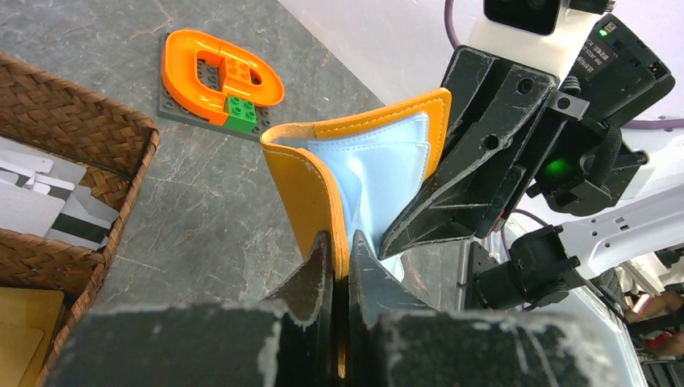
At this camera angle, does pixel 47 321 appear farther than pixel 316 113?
No

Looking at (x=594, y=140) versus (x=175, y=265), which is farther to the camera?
(x=175, y=265)

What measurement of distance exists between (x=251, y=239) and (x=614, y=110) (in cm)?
30.6

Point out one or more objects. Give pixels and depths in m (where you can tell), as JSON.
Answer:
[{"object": "card holder", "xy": [302, 181], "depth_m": 0.136}, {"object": "orange ring", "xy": [220, 74]}]

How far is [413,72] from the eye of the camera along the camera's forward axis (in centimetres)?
68.9

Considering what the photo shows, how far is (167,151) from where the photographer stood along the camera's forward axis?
33.3 centimetres

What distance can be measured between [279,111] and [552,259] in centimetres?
40.6

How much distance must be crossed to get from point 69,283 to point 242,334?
0.236 metres

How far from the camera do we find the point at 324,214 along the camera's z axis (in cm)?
12.5

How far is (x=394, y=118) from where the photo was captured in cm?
13.6

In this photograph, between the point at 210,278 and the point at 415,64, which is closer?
the point at 210,278

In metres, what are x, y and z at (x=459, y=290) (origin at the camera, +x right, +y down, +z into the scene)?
(0.164, 0.141, 0.511)

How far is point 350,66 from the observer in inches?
28.62

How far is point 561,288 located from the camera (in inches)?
17.11

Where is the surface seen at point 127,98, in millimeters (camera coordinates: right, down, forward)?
(-214, -93, 335)

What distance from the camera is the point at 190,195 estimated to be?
324 millimetres

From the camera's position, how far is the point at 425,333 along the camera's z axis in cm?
3.2

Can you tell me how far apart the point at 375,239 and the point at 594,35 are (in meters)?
0.194
